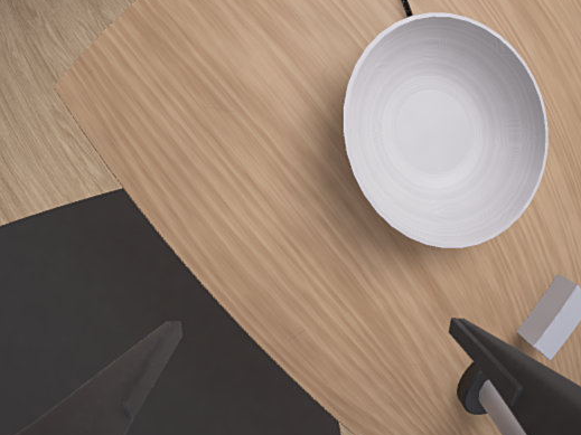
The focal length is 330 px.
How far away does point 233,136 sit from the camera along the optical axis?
25.4 cm

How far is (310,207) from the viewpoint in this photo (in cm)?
26.6

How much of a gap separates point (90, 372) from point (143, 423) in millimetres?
110

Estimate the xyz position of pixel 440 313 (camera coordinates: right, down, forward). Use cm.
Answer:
(14.5, 9.2, 28.7)

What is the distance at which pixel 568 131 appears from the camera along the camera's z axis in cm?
24.9

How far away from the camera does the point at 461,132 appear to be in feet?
0.816

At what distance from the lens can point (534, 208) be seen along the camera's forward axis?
0.266 metres

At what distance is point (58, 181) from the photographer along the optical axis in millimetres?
1148

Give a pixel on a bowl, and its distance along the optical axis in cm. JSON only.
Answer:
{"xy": [446, 130], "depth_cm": 24.9}

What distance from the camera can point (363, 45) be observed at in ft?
0.784

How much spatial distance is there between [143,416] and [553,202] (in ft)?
1.967

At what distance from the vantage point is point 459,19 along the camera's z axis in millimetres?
186

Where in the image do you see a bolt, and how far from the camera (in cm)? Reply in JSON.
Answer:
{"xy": [404, 1], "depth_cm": 22.4}

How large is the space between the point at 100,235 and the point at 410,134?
0.611 m

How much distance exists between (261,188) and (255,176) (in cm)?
1.1

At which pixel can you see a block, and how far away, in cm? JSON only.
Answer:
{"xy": [554, 317], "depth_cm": 25.4}

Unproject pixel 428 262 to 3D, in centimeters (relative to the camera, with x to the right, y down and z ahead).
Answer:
(12.3, 3.9, 27.6)
